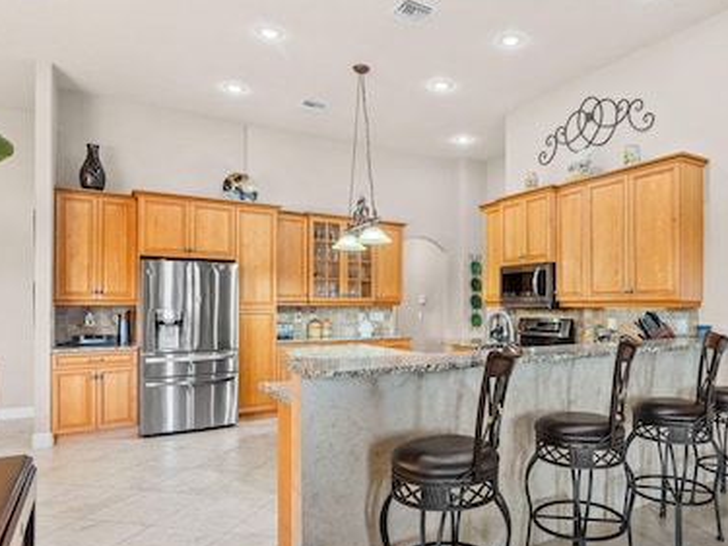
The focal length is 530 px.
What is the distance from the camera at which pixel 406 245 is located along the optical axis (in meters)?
7.55

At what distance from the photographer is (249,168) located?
6570mm

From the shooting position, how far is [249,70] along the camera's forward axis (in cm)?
513

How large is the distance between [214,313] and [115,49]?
7.86 feet

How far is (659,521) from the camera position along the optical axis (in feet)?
8.98

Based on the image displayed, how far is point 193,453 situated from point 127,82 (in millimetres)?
3488

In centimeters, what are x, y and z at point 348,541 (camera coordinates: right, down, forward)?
(-5, 109, 215)

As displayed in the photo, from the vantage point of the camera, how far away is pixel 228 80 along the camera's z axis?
5392 mm

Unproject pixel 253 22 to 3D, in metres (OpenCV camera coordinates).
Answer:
(-0.77, -1.84, 4.28)

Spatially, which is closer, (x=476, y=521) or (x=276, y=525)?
(x=476, y=521)

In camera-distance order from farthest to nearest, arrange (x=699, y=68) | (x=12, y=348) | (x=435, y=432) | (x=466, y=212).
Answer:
(x=466, y=212) → (x=12, y=348) → (x=699, y=68) → (x=435, y=432)

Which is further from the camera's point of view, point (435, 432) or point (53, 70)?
point (53, 70)

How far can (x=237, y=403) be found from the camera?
575 cm

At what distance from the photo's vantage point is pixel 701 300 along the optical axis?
3.56 metres

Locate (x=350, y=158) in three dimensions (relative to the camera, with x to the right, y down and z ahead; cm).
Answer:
(-11, -145, 708)

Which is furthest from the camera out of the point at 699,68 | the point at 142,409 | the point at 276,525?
the point at 142,409

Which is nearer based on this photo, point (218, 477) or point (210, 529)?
point (210, 529)

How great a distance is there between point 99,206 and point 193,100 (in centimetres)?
140

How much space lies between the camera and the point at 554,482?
2678 millimetres

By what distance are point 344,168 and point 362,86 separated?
1802mm

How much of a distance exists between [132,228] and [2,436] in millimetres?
2285

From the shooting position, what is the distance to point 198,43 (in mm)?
4698

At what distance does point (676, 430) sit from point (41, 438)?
16.8 feet
